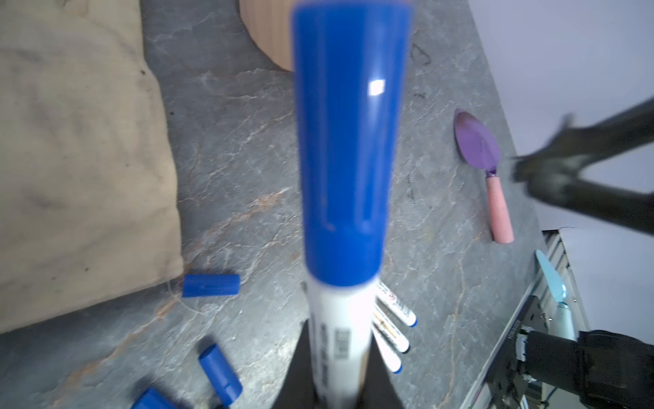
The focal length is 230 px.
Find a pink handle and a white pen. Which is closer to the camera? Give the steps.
Pink handle: at (500, 220), depth ≈ 35.0 cm
White pen: at (385, 294), depth ≈ 22.4 cm
Depths: 22.4 < 35.0
Closer: white pen
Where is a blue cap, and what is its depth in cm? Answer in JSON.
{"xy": [214, 364], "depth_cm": 14.7}
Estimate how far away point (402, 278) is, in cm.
25.6
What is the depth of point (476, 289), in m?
0.328
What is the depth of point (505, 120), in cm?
47.2
